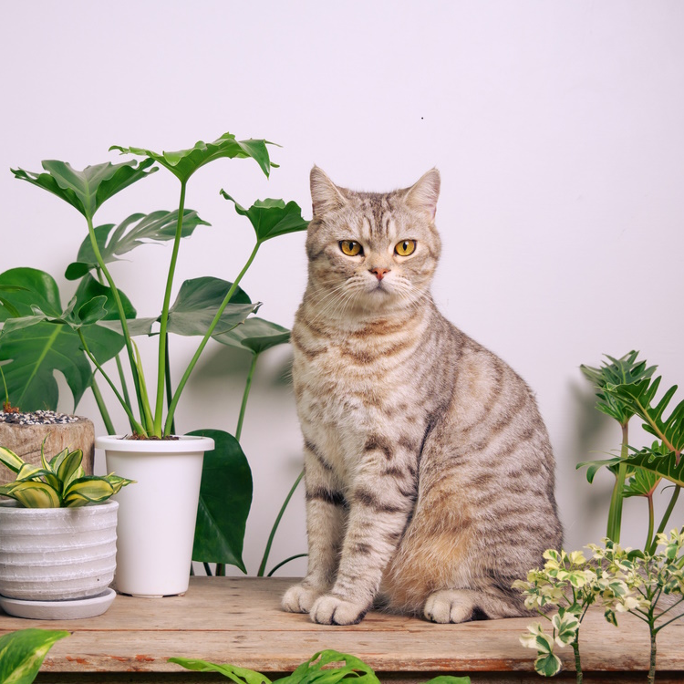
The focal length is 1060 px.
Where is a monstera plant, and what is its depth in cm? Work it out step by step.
Pixel: (118, 323)
Opposite edges: (114, 148), (194, 556)
Apparent span = sqrt((194 - 114)^2 + (556 - 148)^2) = 416 px
True span ≈ 37.7 cm
Distance = focal length * true span / apparent span = 1060 * 37.7 / 416 = 96.1 cm
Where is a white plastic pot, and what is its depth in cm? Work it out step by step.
Pixel: (155, 512)
Opposite edges: (151, 595), (159, 440)
Apparent span = sqrt((159 - 151)^2 + (595 - 440)^2) = 155 px
True span ≈ 12.9 cm
Distance = focal length * true span / apparent span = 1060 * 12.9 / 155 = 88.2 cm
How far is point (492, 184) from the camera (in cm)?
108.9
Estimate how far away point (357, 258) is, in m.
0.861
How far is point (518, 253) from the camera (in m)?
1.091
